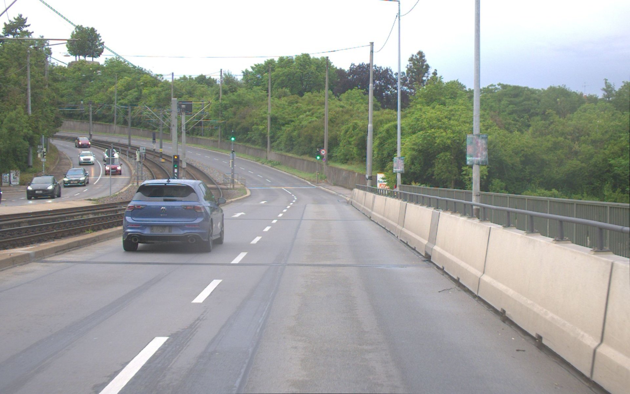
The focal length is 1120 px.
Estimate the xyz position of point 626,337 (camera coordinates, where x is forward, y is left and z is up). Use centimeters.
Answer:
(802, -224, -102)

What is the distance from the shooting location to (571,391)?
324 inches

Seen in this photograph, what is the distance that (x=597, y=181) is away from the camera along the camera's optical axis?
71547 millimetres

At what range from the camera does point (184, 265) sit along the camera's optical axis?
19444 mm

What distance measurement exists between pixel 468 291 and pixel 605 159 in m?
56.6

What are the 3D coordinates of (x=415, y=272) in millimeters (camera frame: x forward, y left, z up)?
(18946, -1735, -1319)

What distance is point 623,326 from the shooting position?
808cm

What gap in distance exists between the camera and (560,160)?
70.9 m

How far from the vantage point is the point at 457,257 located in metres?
18.1

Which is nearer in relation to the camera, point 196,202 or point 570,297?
point 570,297

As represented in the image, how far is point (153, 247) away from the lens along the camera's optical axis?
21.3 metres

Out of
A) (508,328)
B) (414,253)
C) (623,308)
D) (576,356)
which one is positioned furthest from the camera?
(414,253)

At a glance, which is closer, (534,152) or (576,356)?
(576,356)

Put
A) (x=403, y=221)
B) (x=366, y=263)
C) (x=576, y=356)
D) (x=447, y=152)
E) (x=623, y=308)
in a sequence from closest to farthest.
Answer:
(x=623, y=308) → (x=576, y=356) → (x=366, y=263) → (x=403, y=221) → (x=447, y=152)

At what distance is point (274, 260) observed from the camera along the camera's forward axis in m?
20.7

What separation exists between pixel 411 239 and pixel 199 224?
7.38m

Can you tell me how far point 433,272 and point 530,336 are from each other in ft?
23.9

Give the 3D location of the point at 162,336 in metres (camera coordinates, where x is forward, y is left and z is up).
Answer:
(10.99, 1.47, -1.39)

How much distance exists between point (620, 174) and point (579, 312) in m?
64.8

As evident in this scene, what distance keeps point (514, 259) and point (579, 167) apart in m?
58.4

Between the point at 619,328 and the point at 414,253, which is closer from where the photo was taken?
the point at 619,328

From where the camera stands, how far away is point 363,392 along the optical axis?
8.16 metres

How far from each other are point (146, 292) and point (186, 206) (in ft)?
21.2
